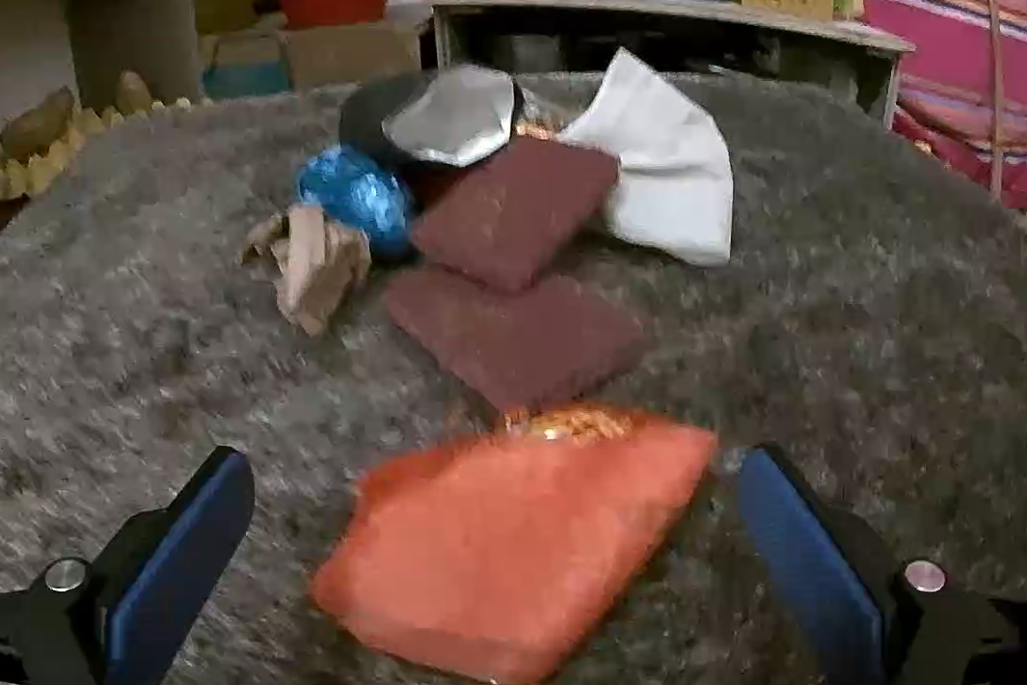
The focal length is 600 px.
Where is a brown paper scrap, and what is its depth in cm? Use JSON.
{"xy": [310, 260], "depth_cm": 20.5}
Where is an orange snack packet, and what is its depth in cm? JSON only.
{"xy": [513, 555], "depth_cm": 12.5}
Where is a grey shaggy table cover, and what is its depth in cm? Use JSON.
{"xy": [108, 367], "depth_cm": 20.0}
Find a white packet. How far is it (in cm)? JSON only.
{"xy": [672, 174], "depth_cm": 25.8}
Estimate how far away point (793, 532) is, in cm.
8.4
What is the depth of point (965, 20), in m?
0.963
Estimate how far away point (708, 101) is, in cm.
46.2
